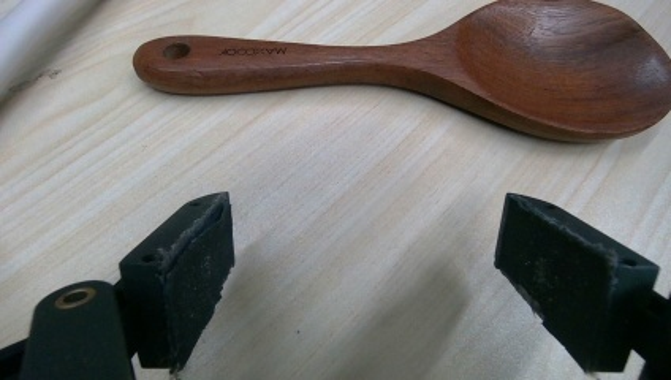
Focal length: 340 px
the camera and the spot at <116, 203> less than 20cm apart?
Yes
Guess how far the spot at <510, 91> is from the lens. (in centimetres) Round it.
The spot at <510, 91> lies at roughly 14cm from the camera.
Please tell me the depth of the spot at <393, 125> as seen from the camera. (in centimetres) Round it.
The z-distance from the camera to the spot at <393, 125> is 14cm.
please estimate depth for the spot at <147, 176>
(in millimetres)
The spot at <147, 176> is at a depth of 124mm.
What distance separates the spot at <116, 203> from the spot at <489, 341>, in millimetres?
The real-world distance between the spot at <116, 203> and the spot at <489, 341> is approximately 133mm.
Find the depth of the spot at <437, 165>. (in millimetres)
The camera is separated from the spot at <437, 165> by 133mm.
